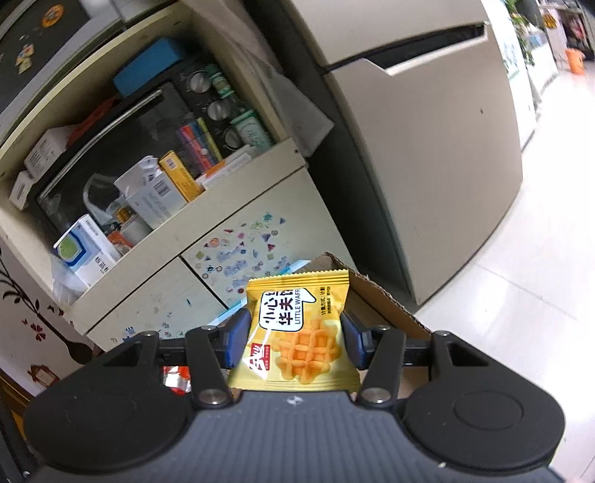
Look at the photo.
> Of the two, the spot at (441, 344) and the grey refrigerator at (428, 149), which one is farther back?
grey refrigerator at (428, 149)
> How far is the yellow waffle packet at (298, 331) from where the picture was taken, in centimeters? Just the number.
12.5
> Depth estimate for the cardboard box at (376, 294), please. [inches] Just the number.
11.8
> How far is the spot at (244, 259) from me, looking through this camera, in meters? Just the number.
0.480
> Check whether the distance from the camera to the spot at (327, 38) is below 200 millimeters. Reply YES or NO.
NO
